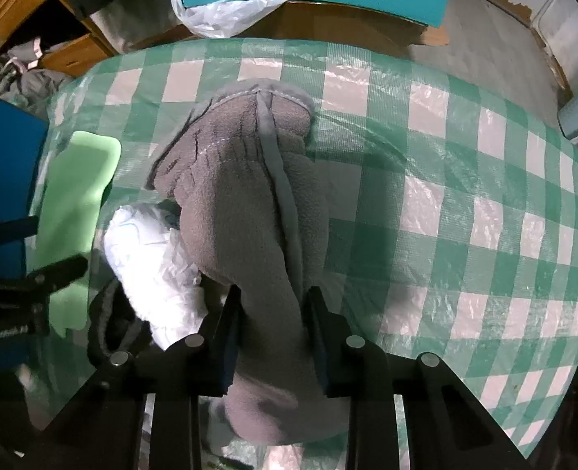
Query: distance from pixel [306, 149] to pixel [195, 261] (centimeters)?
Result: approx 9.4 cm
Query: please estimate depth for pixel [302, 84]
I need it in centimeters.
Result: 14.5 cm, roughly.
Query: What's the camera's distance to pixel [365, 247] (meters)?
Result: Roughly 0.151 m.
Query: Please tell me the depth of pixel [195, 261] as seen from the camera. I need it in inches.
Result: Pixel [195, 261] sits about 4.4 in away.
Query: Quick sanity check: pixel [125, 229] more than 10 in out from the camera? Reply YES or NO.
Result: NO.
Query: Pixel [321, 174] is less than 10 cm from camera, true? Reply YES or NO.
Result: NO.
